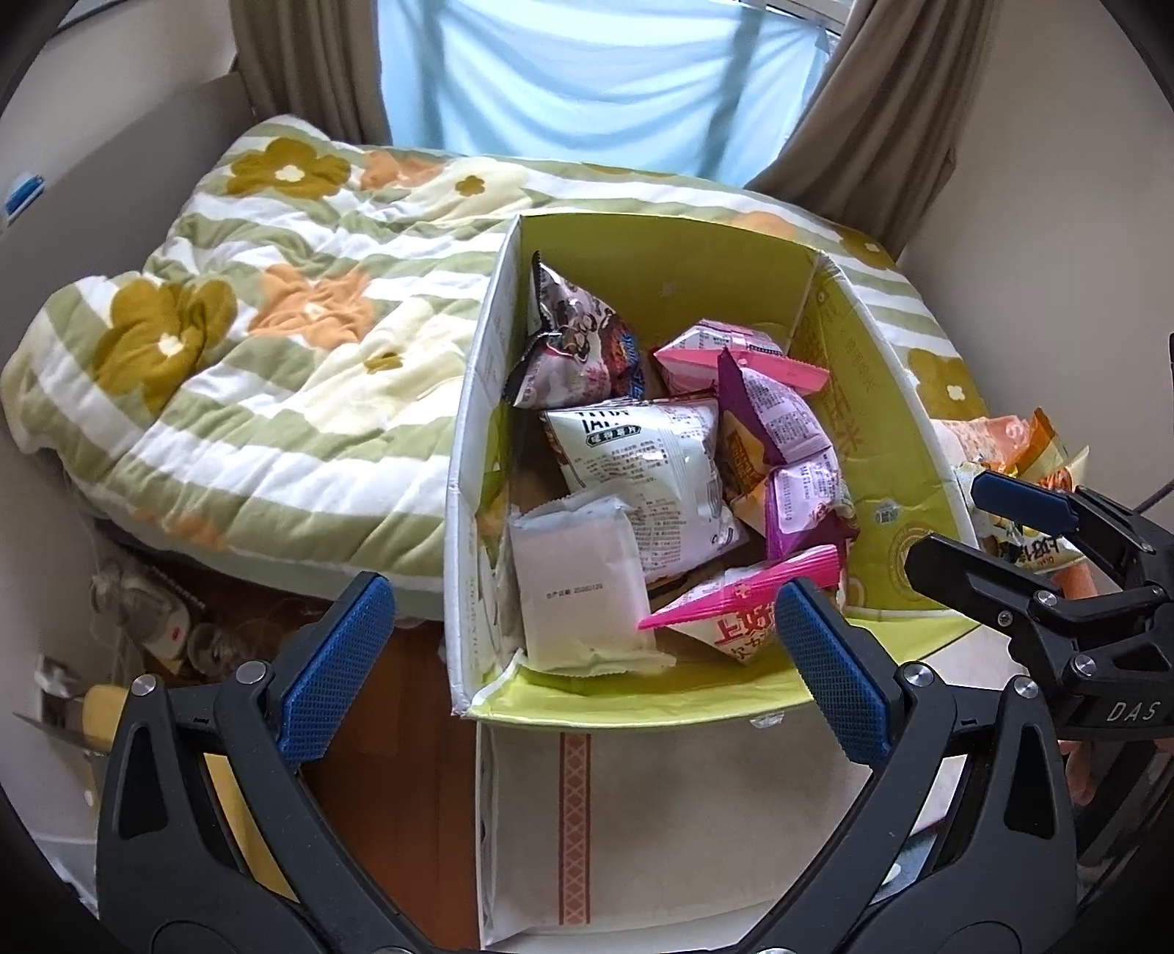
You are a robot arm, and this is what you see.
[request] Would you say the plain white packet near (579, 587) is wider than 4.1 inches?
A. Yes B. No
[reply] B
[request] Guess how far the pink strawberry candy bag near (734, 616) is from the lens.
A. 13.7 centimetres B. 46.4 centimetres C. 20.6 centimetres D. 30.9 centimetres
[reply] C
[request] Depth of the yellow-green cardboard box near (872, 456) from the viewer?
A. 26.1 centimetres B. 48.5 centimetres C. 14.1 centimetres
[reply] A
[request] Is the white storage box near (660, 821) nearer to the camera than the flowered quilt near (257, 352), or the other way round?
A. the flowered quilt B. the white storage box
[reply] B
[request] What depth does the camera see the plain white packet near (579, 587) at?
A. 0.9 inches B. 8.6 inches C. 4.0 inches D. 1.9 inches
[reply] B
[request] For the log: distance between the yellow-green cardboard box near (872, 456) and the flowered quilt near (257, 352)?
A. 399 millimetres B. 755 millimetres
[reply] B
